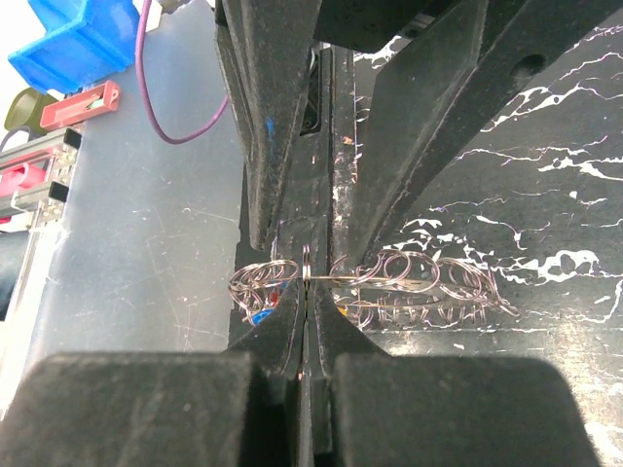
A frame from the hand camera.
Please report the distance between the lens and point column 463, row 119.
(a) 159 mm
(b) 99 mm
b
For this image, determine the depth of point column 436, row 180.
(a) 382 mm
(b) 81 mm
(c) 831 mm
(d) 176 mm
a
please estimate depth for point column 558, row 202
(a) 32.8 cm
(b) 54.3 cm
a
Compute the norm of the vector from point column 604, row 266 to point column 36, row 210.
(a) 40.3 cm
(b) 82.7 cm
b
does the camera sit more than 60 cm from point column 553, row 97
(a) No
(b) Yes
a
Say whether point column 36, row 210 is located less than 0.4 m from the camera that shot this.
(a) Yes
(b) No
b
